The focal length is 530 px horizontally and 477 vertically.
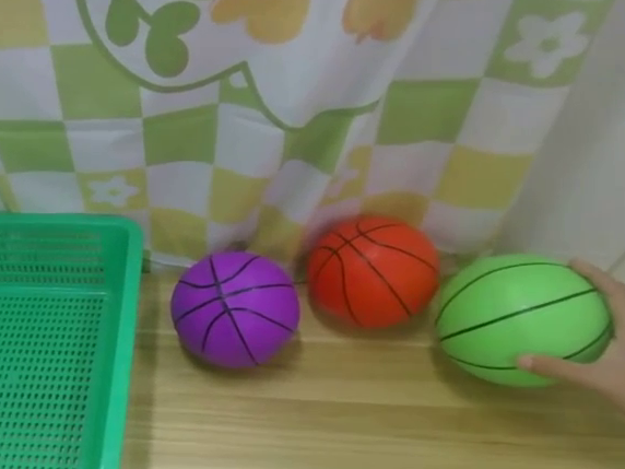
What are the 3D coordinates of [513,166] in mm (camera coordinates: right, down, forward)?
(180, -67, 589)

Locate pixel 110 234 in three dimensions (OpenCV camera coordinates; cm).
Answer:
(-21.6, -0.3, 55.1)

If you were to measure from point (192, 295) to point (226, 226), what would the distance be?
0.398 feet

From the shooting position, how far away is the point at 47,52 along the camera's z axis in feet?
1.383

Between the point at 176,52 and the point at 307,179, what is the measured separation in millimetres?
184

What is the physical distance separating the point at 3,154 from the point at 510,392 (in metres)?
0.568

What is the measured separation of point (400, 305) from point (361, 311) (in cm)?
3.7

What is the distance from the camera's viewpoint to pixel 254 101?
0.493m

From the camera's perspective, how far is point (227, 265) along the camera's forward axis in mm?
501

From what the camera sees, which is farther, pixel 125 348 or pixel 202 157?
pixel 202 157

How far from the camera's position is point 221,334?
18.99 inches

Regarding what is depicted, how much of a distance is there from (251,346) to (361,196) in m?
0.224

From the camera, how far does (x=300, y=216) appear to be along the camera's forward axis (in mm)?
578

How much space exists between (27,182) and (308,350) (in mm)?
366

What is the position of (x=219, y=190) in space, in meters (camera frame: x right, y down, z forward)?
(-0.096, -0.052, 0.559)

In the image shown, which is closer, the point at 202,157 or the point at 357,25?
the point at 357,25

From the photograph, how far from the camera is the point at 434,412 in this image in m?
0.551

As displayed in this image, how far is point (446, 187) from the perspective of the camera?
1.992 ft

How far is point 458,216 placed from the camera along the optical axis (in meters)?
0.636

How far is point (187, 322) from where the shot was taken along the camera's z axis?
0.495 metres

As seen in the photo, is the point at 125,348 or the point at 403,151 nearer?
the point at 125,348
